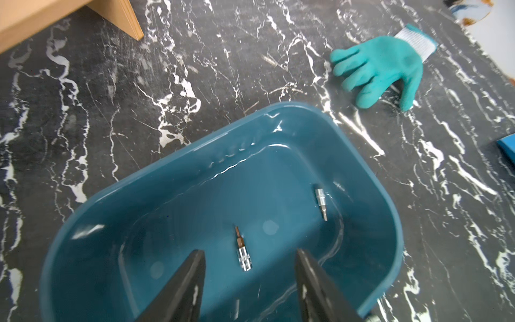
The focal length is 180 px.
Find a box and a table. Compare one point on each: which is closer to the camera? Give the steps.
Box: at (293, 130), depth ~ 20.3 cm
Table: at (111, 84), depth ~ 23.0 cm
Comparison: 20.3 < 23.0
Answer: box
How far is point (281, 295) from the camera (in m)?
0.178
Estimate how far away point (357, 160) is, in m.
0.169
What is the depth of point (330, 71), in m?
0.288
